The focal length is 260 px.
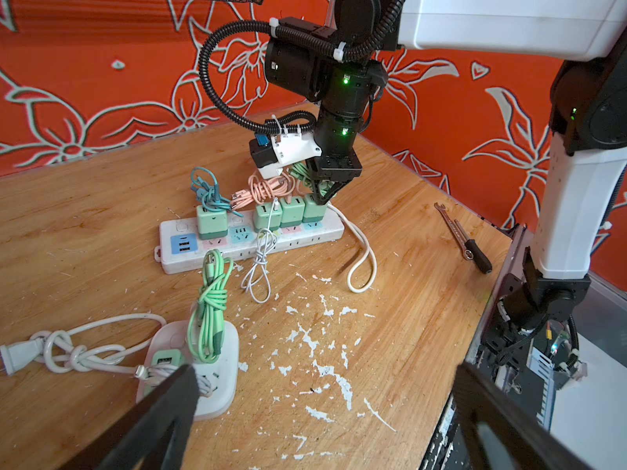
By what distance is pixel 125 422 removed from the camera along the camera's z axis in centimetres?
7.0

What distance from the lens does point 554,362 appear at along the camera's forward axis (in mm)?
444

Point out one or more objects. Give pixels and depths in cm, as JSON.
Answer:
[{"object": "two-pin plug", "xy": [11, 357], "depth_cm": 29.5}, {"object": "counter", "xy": [66, 243], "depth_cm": 40.8}, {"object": "blue socket", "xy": [238, 235], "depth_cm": 43.8}]

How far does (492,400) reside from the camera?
0.242 feet

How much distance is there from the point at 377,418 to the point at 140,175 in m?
0.557

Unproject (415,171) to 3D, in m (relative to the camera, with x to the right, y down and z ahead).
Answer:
(0.325, -0.190, 0.822)

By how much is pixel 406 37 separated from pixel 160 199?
0.459m

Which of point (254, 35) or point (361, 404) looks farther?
point (254, 35)

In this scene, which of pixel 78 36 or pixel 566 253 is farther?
pixel 78 36

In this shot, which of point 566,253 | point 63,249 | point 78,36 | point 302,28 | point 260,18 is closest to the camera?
point 302,28

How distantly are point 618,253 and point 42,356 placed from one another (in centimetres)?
103.6

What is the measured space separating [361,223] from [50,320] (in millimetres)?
492

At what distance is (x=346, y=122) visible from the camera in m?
0.323

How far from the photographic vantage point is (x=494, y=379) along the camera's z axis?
1.340 feet

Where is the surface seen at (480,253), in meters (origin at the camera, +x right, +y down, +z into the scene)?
(0.358, 0.037, 0.549)

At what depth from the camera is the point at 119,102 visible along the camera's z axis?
0.531 metres

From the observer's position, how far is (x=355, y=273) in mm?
475

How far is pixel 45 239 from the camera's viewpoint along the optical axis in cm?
40.4
